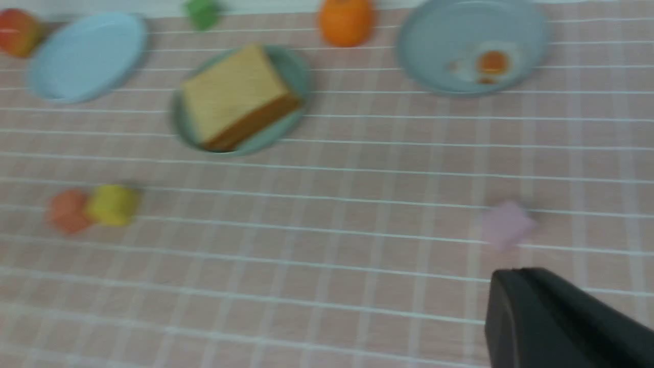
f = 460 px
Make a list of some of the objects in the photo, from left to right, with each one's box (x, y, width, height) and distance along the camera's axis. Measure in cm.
light blue plate: [27, 13, 120, 90], 73.5 cm
orange block: [48, 189, 46, 45], 53.0 cm
yellow block: [86, 185, 53, 41], 52.5 cm
green plate: [171, 45, 139, 111], 62.8 cm
gray plate: [396, 0, 152, 96], 61.9 cm
small orange brown object: [477, 51, 33, 24], 56.5 cm
pink block: [482, 201, 54, 49], 42.9 cm

